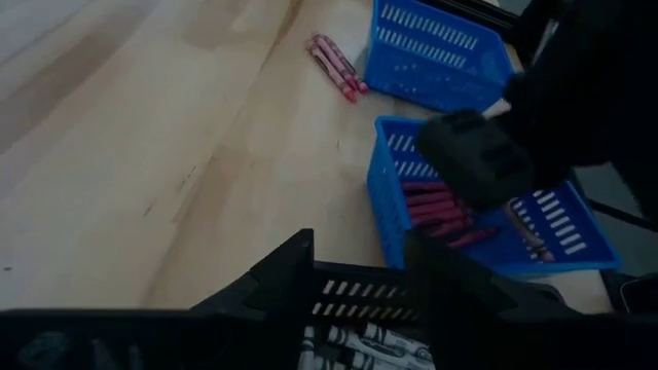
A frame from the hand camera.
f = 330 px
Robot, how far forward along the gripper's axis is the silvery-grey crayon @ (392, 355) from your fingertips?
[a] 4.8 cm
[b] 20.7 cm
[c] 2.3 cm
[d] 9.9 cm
[a] 4.8 cm
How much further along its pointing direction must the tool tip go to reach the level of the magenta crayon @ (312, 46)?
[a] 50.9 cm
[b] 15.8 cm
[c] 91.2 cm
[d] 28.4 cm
[d] 28.4 cm
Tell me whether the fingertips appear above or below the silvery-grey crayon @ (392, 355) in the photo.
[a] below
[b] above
[b] above
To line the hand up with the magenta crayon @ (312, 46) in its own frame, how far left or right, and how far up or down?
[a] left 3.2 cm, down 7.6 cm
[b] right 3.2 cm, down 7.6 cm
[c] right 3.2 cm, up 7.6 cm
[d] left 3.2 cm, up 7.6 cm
[d] left 3.2 cm, up 7.6 cm
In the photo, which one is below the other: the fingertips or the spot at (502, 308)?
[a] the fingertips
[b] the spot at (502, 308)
[b] the spot at (502, 308)
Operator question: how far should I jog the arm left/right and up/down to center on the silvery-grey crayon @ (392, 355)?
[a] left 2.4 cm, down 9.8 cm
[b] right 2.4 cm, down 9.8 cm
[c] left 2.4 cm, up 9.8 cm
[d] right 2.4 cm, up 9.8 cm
[b] right 2.4 cm, down 9.8 cm
